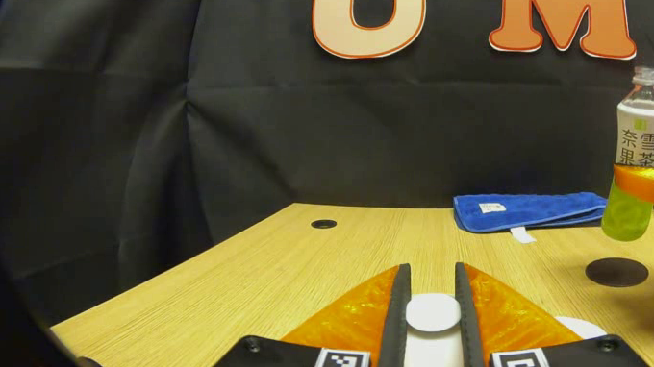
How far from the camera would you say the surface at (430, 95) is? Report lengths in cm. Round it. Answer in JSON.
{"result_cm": 62}
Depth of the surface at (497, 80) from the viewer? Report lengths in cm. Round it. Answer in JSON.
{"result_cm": 54}
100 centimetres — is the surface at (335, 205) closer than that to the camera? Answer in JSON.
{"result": true}
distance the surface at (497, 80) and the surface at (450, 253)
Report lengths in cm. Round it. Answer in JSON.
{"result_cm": 42}
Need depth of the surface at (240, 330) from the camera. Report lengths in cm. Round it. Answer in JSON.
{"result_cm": 30}
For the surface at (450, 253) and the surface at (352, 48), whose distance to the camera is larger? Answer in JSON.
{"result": "surface at (352, 48)"}
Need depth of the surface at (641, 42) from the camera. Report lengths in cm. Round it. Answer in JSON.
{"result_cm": 33}
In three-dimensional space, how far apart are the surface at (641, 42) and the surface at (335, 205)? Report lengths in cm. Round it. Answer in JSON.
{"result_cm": 89}
